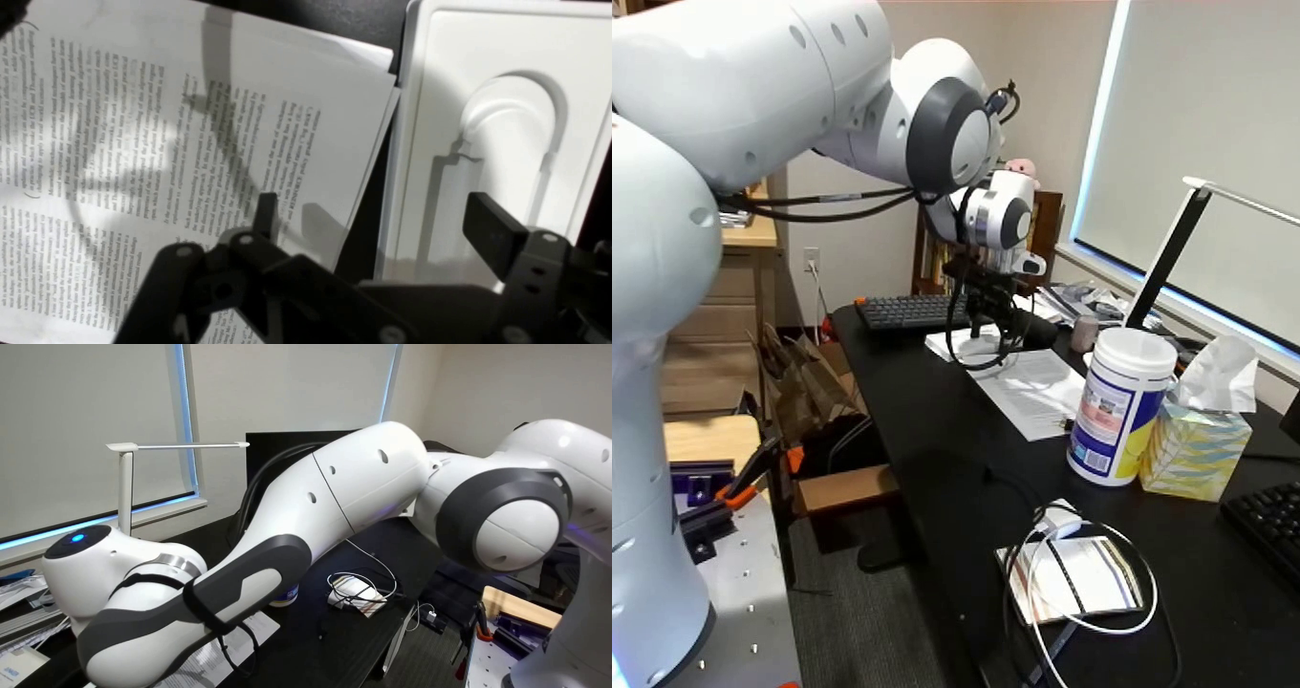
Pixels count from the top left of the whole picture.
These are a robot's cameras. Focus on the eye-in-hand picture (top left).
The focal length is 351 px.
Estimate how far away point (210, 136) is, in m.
0.175
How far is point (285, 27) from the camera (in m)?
0.159
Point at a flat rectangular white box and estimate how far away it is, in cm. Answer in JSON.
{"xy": [506, 43], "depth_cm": 15.4}
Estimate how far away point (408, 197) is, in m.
0.179
